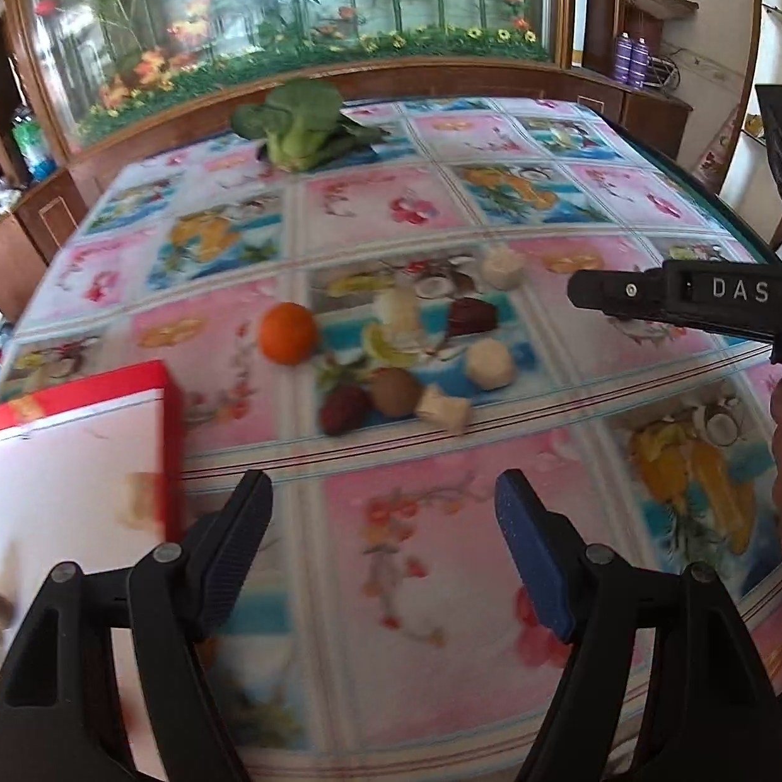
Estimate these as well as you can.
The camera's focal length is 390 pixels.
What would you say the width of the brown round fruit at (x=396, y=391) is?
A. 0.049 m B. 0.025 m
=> B
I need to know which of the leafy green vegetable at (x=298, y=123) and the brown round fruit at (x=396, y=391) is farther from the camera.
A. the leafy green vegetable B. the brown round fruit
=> A
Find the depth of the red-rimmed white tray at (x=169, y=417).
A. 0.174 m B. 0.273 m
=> A
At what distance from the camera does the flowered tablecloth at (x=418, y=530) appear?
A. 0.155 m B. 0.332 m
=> A
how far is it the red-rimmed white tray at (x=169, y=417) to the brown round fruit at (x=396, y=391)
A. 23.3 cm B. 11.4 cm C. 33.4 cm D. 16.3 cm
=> B
